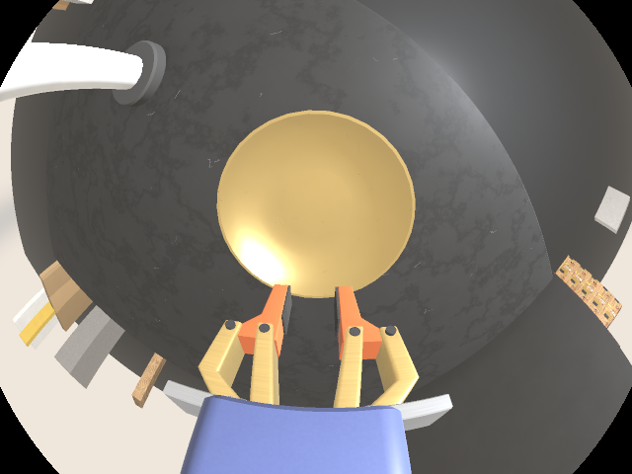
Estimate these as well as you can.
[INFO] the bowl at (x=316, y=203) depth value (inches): 9
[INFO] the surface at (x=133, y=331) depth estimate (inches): 15
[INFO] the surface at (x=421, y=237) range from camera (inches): 10
